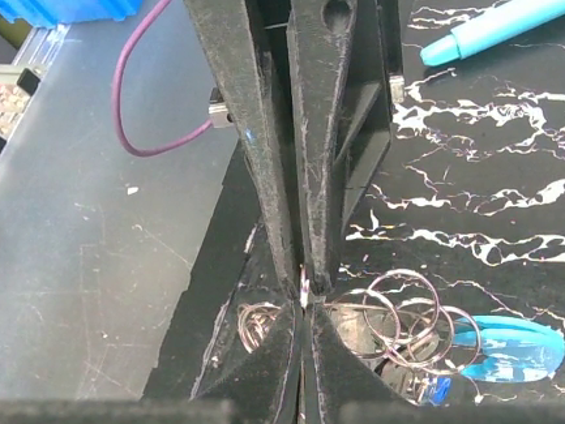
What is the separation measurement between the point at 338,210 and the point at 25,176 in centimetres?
66.0

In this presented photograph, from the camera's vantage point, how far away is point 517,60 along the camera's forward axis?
50.8cm

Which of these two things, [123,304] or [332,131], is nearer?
[332,131]

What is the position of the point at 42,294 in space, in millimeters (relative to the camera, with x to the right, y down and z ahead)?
(-278, 96, 600)

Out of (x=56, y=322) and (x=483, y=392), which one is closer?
(x=483, y=392)

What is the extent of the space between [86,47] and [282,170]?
735 millimetres

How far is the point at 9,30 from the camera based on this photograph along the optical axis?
1.844m

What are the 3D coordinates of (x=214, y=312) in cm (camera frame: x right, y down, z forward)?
(-6.7, 9.9, 50.3)

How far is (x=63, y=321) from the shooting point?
1.868 feet

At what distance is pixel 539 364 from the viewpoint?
1.248 feet

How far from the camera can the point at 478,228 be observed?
445mm

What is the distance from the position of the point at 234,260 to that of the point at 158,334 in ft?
0.350

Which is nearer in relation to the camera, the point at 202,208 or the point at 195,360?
the point at 195,360

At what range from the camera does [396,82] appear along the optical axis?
0.193 m

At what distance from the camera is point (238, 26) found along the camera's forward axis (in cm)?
15.2

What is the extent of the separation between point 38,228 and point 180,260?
0.224 meters

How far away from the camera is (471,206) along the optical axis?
0.457 m
